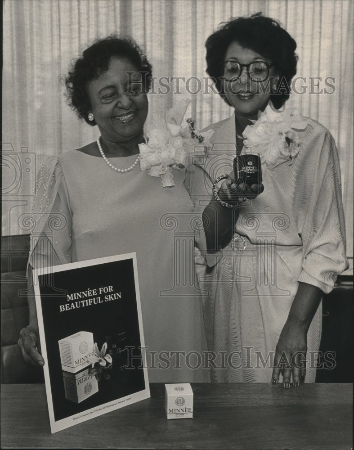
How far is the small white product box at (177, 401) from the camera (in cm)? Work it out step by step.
Endpoints: (179, 383), (179, 419)
Physical size ≈ 7.6 cm
Size in the image = 419 - 383 = 36 px
Focal length ≈ 450 px
Distance from the camera = focal length × physical size / size in the image = 450 × 7.6 / 36 = 95.0 cm
